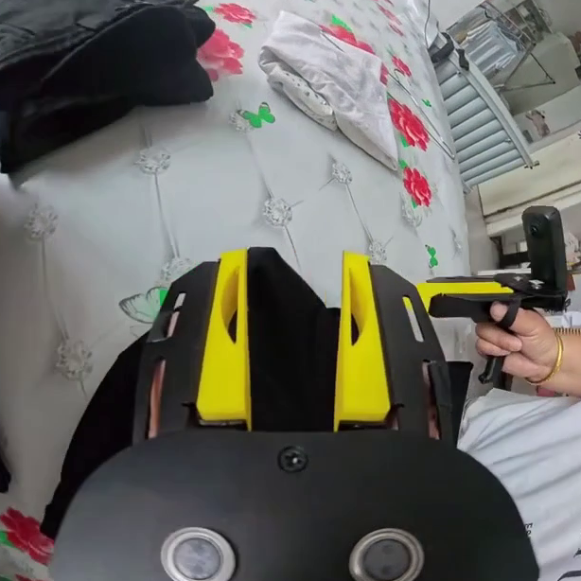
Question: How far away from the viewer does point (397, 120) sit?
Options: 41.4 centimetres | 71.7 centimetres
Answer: 41.4 centimetres

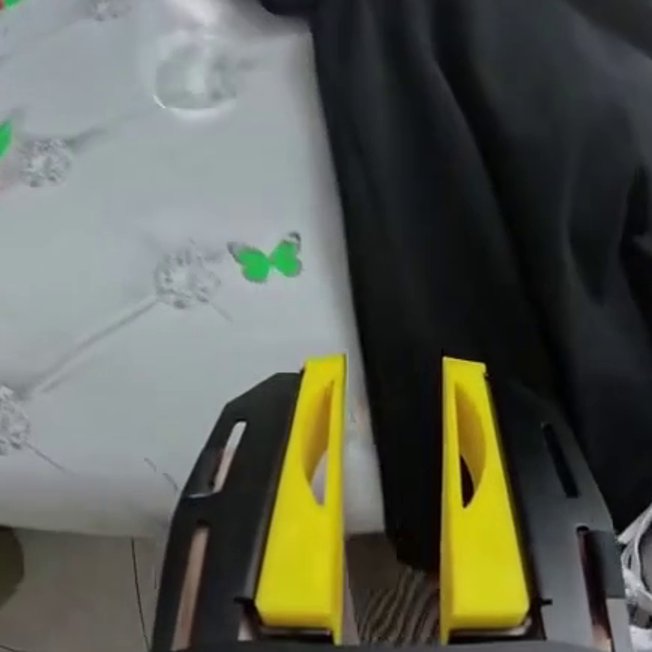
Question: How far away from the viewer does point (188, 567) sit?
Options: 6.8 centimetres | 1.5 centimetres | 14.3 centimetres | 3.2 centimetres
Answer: 6.8 centimetres

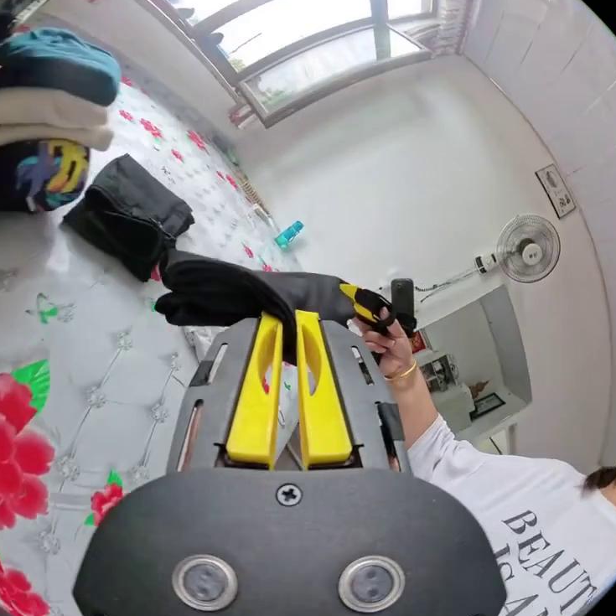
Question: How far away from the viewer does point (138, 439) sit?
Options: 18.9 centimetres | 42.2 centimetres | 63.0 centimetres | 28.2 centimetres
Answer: 28.2 centimetres

